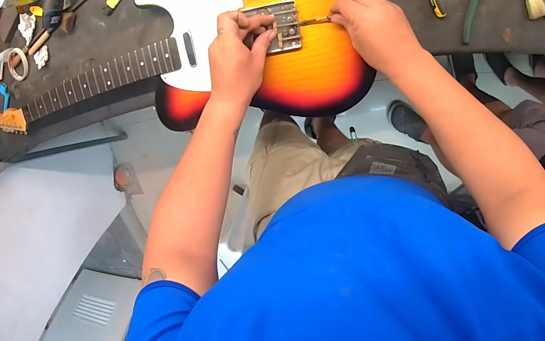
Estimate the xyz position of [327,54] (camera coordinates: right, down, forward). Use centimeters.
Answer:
(8.3, -18.3, 43.3)

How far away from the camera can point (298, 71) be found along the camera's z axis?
45.6cm

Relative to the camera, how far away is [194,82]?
0.467 m

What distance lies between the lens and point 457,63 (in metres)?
1.070

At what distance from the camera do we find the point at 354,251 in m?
0.264

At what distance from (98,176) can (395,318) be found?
163.0 cm

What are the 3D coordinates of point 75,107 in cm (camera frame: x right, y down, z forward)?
(-45.1, -12.9, 54.3)

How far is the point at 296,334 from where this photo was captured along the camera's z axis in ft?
0.640

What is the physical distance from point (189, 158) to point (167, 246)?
121 millimetres

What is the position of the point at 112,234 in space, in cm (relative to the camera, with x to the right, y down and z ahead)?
(-98.6, 39.2, 156.1)

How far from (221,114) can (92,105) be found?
363 mm

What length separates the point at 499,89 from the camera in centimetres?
108.3

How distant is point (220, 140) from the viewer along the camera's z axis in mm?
392

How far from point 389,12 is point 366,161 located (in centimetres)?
27.1

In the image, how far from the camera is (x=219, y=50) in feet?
1.198

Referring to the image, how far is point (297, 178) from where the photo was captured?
58.2 centimetres
